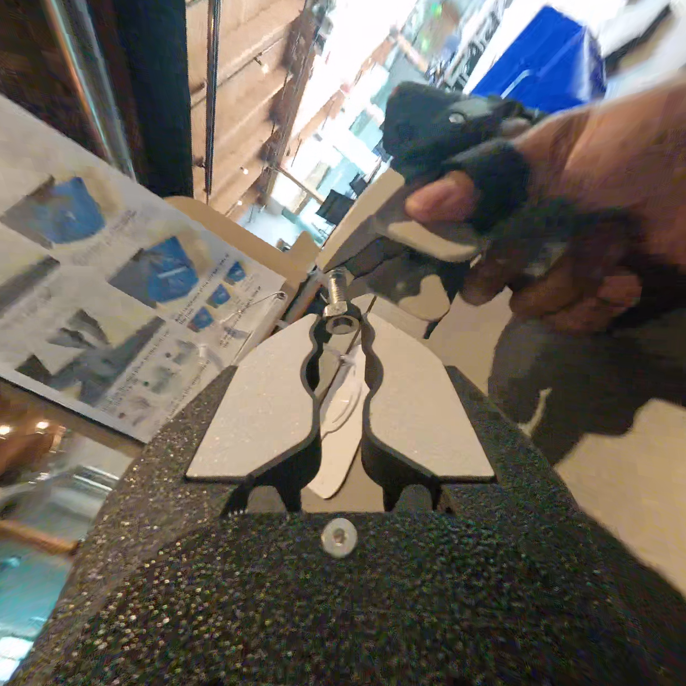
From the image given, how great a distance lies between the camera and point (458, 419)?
0.247ft

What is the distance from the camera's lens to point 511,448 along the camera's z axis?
2.69 inches

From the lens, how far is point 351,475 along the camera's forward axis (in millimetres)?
301

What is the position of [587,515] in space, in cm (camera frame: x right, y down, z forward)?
(10.8, 7.6, 12.6)

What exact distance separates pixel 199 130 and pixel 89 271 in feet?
17.756

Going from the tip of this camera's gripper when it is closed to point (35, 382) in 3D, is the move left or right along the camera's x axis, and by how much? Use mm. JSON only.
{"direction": "left", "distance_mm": 338}

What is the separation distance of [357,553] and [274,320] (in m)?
0.395

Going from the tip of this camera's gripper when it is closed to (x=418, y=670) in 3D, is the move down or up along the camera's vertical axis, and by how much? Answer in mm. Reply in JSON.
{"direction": "down", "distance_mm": 53}

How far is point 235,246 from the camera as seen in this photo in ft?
1.449

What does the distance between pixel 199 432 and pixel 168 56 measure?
3249 mm

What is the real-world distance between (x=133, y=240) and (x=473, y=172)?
0.438 meters

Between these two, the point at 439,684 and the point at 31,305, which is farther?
the point at 31,305

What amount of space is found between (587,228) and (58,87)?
11.880ft

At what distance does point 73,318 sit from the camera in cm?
34.7

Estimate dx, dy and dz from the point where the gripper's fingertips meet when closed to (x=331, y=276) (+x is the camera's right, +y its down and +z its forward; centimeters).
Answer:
(-0.5, -2.2, 0.0)

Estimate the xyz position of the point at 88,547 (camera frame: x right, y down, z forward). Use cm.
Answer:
(-4.5, 3.6, 5.1)

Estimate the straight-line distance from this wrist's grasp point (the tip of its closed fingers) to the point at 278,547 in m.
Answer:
0.106

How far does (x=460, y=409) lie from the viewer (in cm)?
7.8

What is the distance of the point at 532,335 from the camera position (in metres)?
0.205

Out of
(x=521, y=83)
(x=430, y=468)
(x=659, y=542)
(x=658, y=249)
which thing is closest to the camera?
(x=430, y=468)

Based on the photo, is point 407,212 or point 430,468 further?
point 407,212

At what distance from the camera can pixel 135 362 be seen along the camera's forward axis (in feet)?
1.179

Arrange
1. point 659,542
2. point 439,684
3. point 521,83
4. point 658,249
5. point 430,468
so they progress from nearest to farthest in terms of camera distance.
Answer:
point 439,684 → point 430,468 → point 659,542 → point 658,249 → point 521,83

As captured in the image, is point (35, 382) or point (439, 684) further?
point (35, 382)

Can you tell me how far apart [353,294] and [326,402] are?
1.084 feet

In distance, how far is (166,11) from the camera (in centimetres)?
189.2

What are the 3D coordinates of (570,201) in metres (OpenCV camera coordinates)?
(0.095, -0.059, 0.120)
